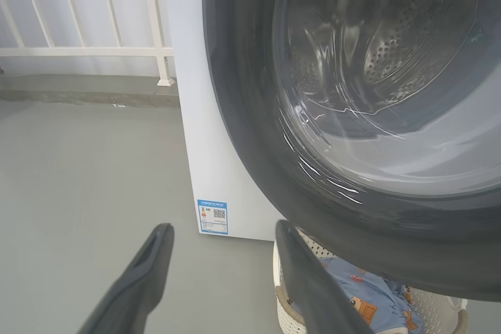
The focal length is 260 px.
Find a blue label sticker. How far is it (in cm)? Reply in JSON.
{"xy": [212, 216], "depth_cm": 59.1}
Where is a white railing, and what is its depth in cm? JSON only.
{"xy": [69, 52], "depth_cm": 119.9}
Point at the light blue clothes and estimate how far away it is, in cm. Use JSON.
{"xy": [368, 299], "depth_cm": 43.3}
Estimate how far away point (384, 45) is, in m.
0.369
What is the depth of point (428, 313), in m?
0.426
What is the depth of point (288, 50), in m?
0.367
